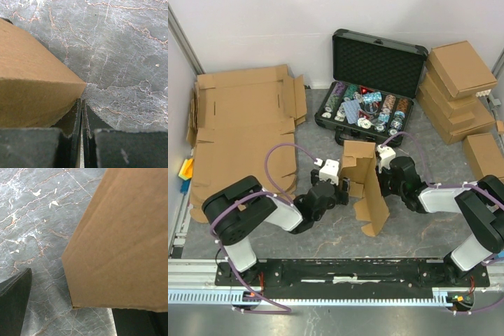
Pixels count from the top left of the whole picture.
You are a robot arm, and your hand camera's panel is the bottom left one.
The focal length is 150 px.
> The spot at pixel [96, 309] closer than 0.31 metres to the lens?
Yes.
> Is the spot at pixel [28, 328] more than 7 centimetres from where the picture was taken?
Yes.
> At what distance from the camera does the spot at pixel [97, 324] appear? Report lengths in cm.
15.0 centimetres.
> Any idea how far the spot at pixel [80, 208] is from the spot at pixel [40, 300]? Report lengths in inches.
4.5 inches.
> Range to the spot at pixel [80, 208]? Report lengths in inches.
7.2 inches.
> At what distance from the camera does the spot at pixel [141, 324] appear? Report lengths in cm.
7.8 centimetres.
